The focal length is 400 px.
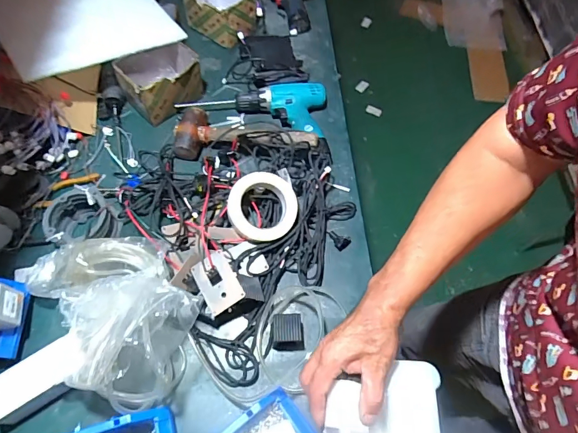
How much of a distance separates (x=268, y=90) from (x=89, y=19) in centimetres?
35.6

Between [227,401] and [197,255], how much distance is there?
22.3 centimetres

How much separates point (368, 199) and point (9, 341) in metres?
1.266

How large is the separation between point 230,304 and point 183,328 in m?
0.089

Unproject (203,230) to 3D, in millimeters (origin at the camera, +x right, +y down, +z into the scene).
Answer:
(-138, 23, 634)

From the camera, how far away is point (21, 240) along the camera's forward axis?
665 millimetres

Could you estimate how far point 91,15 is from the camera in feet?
2.376

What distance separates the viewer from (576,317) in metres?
0.302

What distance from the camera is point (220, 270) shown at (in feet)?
2.024

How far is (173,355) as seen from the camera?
1.975 feet

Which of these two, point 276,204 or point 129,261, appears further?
point 276,204

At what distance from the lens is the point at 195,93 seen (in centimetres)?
81.1

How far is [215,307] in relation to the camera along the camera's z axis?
0.598m

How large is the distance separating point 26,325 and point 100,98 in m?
0.464

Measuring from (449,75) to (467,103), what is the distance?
0.642 feet

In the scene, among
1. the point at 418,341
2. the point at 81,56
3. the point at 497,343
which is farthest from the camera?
the point at 418,341

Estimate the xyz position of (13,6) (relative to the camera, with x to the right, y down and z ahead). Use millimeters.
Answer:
(-502, -383, 704)

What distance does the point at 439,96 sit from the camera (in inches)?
74.44

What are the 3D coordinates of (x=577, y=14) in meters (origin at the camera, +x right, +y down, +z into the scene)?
(1.222, -0.856, 1.738)

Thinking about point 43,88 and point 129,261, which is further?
point 43,88

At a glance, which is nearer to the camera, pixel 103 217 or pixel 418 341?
pixel 103 217

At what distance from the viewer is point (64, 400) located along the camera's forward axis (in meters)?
0.562

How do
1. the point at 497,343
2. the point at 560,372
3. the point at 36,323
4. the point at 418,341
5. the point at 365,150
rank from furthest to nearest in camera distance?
the point at 365,150, the point at 418,341, the point at 36,323, the point at 497,343, the point at 560,372
